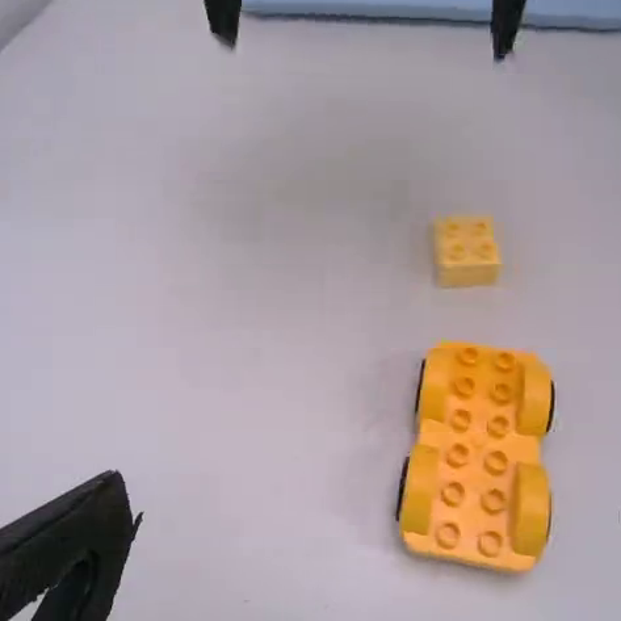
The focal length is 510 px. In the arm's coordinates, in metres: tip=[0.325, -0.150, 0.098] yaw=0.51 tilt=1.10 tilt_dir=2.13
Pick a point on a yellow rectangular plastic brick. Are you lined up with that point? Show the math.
Yellow rectangular plastic brick: pixel (468, 260)
Going straight down, the gripper lands at: (413, 601)
Offset right in the image ≈ 0.037 m
Offset up in the image ≈ 0.162 m
Image right, in the arm's axes = (cos(yaw), sin(yaw)) = (cos(0.51), sin(0.51)) = (0.873, 0.488)
Image up, in the arm's axes = (-sin(yaw), cos(yaw)) = (-0.488, 0.873)
Move = offset right × image right + offset up × image up = 0.037 × (0.873, 0.488) + 0.162 × (-0.488, 0.873) = (-0.047, 0.159) m
New position = tip + move = (0.325, -0.150) + (-0.047, 0.159) = (0.278, 0.009) m
Distance to move = √((-0.047)² + 0.159²) = 0.166 m
Lined up (within 0.02 m)? 0.166 ≥ 0.02, so no
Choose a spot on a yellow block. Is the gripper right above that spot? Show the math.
Yellow block: pixel (477, 499)
Going straight down, the gripper lands at: (413, 601)
Offset right in the image ≈ 0.027 m
Offset up in the image ≈ 0.033 m
Image right, in the arm's axes = (cos(yaw), sin(yaw)) = (cos(0.51), sin(0.51)) = (0.873, 0.488)
Image up, in the arm's axes = (-sin(yaw), cos(yaw)) = (-0.488, 0.873)
Move = offset right × image right + offset up × image up = 0.027 × (0.873, 0.488) + 0.033 × (-0.488, 0.873) = (0.007, 0.042) m
New position = tip + move = (0.325, -0.150) + (0.007, 0.042) = (0.332, -0.108) m
Distance to move = √(0.007² + 0.042²) = 0.043 m
Lined up (within 0.02 m)? 0.043 ≥ 0.02, so no
